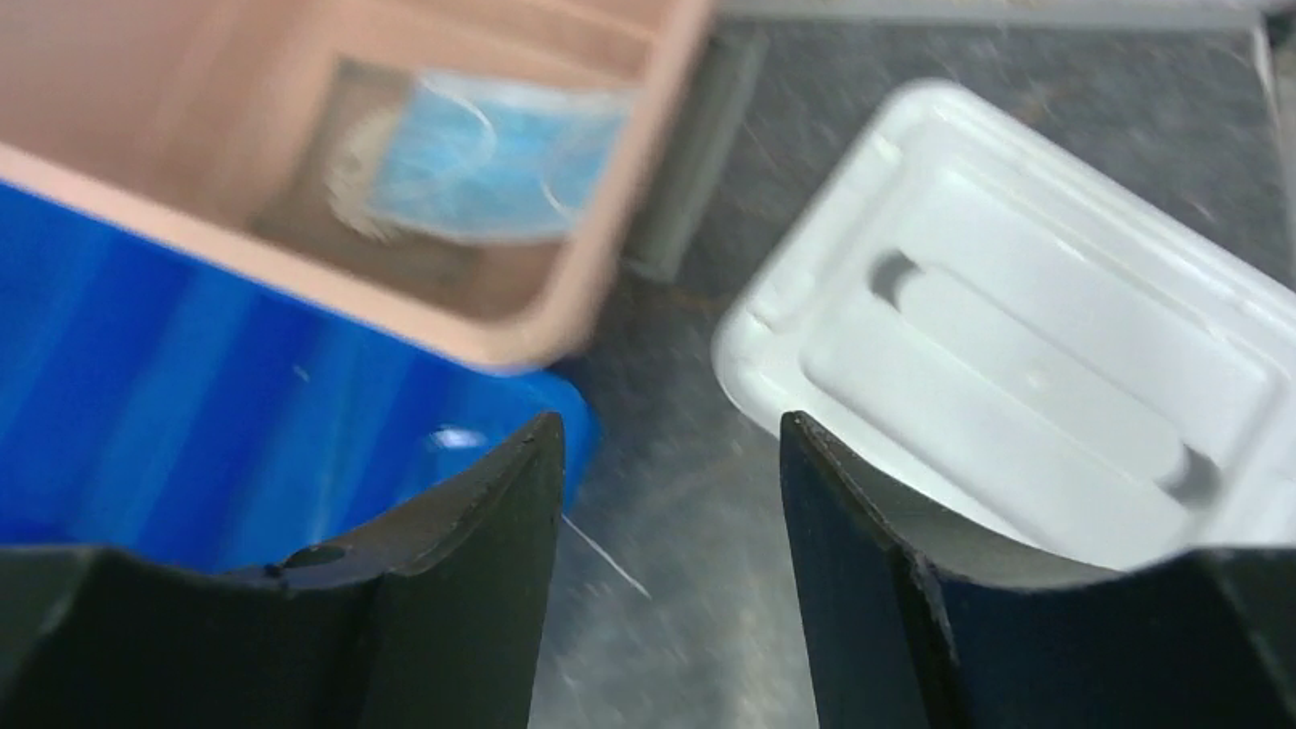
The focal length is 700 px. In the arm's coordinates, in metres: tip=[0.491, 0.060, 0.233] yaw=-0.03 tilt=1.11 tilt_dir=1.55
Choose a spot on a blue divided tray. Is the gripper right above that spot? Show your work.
Blue divided tray: pixel (224, 422)
Spot straight below the gripper: (678, 472)
Gap right in the picture ≈ -0.222 m
Gap up in the picture ≈ 0.020 m
Picture right, in the arm's axes = (cos(yaw), sin(yaw)) = (cos(-0.03), sin(-0.03)) = (1.000, -0.030)
Picture up, in the arm's axes = (-sin(yaw), cos(yaw)) = (0.030, 1.000)
Move = gap right · picture right + gap up · picture up = -0.222 · (1.000, -0.030) + 0.020 · (0.030, 1.000) = (-0.221, 0.027) m
Goal = tip + move = (0.491, 0.060) + (-0.221, 0.027) = (0.270, 0.087) m
Distance to move = √((-0.221)² + 0.027²) = 0.223 m
Lined up (within 0.02 m)? 0.223 ≥ 0.02, so no
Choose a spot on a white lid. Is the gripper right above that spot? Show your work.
White lid: pixel (1049, 358)
Spot straight below the gripper: (678, 472)
Gap right in the picture ≈ 0.198 m
Gap up in the picture ≈ 0.059 m
Picture right, in the arm's axes = (cos(yaw), sin(yaw)) = (cos(-0.03), sin(-0.03)) = (1.000, -0.030)
Picture up, in the arm's axes = (-sin(yaw), cos(yaw)) = (0.030, 1.000)
Move = gap right · picture right + gap up · picture up = 0.198 · (1.000, -0.030) + 0.059 · (0.030, 1.000) = (0.200, 0.053) m
Goal = tip + move = (0.491, 0.060) + (0.200, 0.053) = (0.691, 0.113) m
Distance to move = √(0.200² + 0.053²) = 0.207 m
Lined up (within 0.02 m)? 0.207 ≥ 0.02, so no
